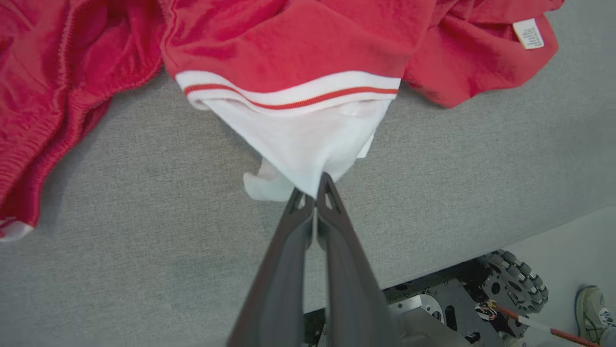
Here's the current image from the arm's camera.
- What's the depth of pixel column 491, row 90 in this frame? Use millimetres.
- 241 mm
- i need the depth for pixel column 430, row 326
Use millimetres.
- 398 mm
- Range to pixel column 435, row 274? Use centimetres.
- 48.7 cm
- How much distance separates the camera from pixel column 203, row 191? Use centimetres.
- 18.1 cm
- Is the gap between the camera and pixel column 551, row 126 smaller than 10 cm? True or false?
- false
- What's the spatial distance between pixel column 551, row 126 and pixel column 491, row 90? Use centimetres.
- 10.1 cm
